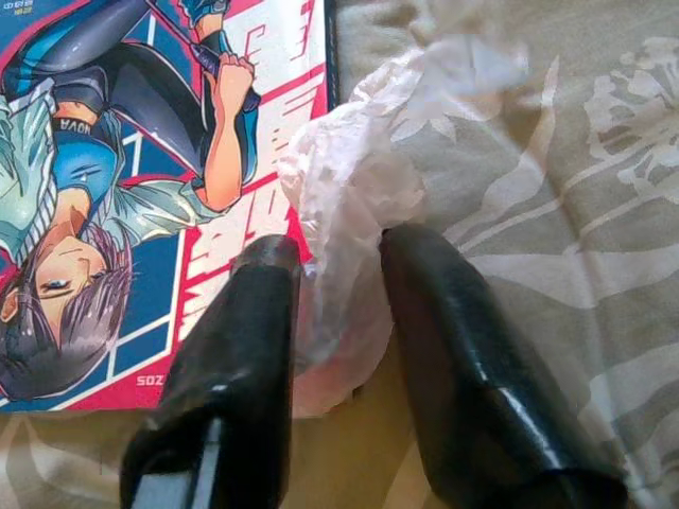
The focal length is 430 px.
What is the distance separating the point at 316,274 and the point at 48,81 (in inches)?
5.66

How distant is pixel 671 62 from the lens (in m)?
0.136

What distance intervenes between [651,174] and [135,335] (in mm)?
159

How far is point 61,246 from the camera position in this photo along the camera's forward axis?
0.460ft

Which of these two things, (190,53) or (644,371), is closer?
(644,371)

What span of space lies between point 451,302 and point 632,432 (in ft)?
0.253

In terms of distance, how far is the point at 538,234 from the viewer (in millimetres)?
126

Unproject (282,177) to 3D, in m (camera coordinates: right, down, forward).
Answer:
(-0.017, -0.023, 0.131)

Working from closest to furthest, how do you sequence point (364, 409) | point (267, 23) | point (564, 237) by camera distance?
point (364, 409) < point (564, 237) < point (267, 23)

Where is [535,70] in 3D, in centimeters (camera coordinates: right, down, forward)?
(6.7, -6.2, 14.4)

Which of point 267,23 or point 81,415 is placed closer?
point 81,415

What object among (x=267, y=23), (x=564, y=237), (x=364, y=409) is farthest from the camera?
(x=267, y=23)

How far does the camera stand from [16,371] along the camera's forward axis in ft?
0.419

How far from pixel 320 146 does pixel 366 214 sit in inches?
1.15

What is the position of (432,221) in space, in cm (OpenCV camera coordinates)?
(2.7, -0.9, 12.4)

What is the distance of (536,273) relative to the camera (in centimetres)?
12.2

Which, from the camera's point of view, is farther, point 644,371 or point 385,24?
point 385,24

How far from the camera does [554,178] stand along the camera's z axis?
131 mm

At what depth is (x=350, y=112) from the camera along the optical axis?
0.439 feet

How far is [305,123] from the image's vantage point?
0.450ft

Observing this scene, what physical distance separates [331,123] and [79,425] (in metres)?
0.117

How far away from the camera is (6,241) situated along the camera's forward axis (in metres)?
0.144
